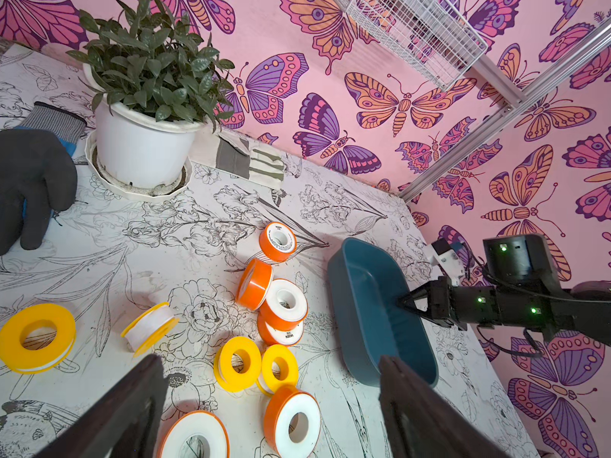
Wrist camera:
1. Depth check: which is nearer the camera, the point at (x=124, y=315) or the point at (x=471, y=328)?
The point at (x=124, y=315)
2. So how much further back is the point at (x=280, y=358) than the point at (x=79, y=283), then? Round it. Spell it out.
Nine centimetres
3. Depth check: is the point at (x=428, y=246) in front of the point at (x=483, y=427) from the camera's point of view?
No
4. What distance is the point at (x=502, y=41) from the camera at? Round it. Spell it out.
Sixty-six centimetres
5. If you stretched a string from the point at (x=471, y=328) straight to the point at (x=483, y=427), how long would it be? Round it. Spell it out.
Twenty-six centimetres
